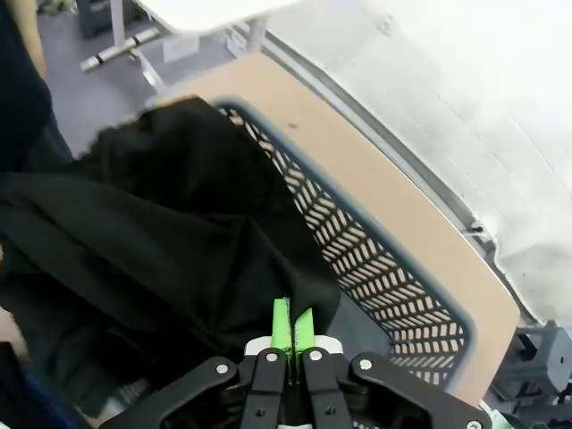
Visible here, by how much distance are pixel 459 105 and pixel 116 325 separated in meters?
1.457

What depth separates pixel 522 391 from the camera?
109.5cm

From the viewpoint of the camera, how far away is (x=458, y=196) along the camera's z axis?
1.491m

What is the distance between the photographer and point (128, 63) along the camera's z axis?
146.0 centimetres

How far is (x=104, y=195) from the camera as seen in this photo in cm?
17.9

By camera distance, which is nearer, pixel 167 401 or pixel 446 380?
pixel 167 401

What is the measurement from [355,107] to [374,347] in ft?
4.973

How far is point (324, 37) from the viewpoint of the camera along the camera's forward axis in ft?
4.886

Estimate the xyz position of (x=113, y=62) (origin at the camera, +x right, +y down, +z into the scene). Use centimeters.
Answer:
(-93.1, -83.3, 144.1)

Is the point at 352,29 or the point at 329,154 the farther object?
the point at 352,29

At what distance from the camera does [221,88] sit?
41.2 cm

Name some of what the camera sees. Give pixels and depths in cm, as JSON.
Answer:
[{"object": "plain black soft garment", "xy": [179, 241], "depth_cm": 20.0}]

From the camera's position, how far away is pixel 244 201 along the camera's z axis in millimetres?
261

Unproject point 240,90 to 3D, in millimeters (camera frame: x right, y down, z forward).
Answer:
(-60, -172, 419)

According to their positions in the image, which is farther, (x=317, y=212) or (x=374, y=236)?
(x=317, y=212)

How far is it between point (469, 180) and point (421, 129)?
0.349m

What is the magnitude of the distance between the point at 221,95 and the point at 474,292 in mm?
440

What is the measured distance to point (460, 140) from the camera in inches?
51.54
